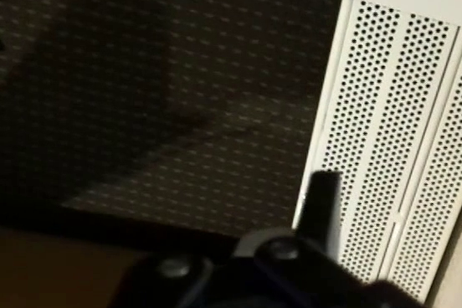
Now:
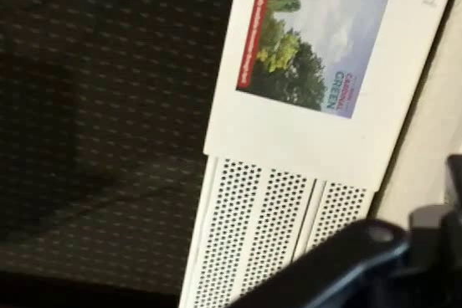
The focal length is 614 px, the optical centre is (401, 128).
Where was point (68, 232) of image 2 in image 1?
[159, 174]
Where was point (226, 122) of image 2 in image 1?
out of view
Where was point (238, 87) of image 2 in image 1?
out of view
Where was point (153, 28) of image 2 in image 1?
out of view
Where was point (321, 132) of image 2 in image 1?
out of view
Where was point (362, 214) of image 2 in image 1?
out of view
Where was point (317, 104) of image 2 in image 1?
out of view
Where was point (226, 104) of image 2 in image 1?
out of view
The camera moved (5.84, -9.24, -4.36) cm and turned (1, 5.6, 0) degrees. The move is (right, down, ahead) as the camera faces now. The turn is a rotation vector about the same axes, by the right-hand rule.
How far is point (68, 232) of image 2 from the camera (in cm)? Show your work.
In image 1: (159, 174)
Lens distortion: small
Corrected for the turn = (159, 174) rotated by (-1, -5.6, 0) degrees = (86, 187)
Shift in y = 187 - 232 = -45 px
Pixels from centre = 187 - 128 = 59 px
Depth = (focal length × move down - pixels from centre × move ahead) / shift = (614 × (-9.24) - 59 × (-4.36)) / (-45) = (-5673.36 - (-257.24)) / (-45) = -5416.12 / (-45) = 120.4 cm
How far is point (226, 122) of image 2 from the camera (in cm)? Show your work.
In image 1: out of view, so can't triangulate
Estimated depth ≈ 40.4 cm
